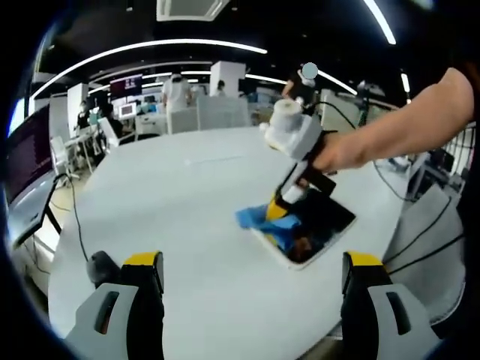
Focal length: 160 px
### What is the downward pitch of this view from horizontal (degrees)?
28 deg

